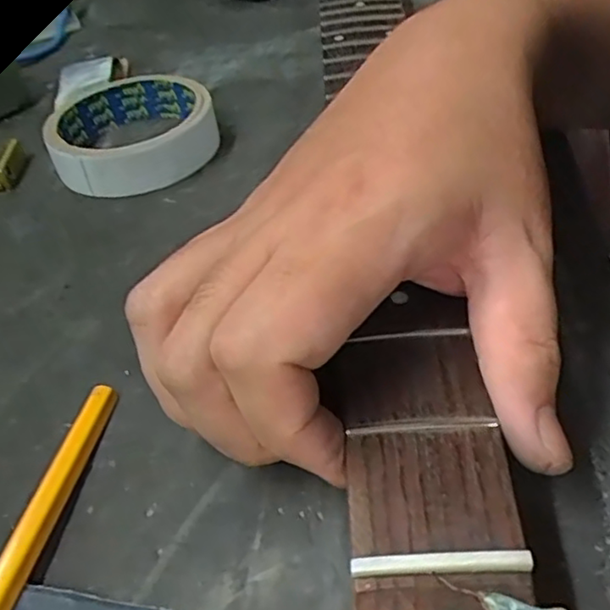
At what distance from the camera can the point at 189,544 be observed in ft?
0.611

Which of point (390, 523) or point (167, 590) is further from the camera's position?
point (167, 590)

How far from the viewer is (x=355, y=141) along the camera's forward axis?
190 millimetres

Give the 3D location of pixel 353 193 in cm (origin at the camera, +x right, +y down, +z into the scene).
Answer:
(1.3, -3.0, 17.5)

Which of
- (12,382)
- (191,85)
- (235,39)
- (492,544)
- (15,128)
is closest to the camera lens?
(492,544)

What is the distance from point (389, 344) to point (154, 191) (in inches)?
7.11

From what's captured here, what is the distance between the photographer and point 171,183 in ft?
1.086

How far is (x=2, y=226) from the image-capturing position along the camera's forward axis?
12.68 inches

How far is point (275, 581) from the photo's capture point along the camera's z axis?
6.89 inches

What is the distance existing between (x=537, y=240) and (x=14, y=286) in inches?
8.54

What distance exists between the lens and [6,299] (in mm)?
278

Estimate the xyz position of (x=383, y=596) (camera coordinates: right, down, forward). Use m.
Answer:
(0.017, 0.064, 0.143)

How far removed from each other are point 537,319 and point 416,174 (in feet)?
0.171

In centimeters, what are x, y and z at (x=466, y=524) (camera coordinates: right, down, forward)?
(3.8, 5.1, 15.1)

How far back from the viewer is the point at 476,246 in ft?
0.606

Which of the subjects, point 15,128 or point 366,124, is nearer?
point 366,124

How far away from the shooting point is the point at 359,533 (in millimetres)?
153

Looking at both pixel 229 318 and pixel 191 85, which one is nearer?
pixel 229 318

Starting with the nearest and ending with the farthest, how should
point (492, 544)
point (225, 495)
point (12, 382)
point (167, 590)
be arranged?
1. point (492, 544)
2. point (167, 590)
3. point (225, 495)
4. point (12, 382)

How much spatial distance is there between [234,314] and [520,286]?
0.266 ft

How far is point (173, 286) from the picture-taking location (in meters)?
0.185

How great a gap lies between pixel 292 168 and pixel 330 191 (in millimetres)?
30

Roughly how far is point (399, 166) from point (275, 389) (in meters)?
0.070
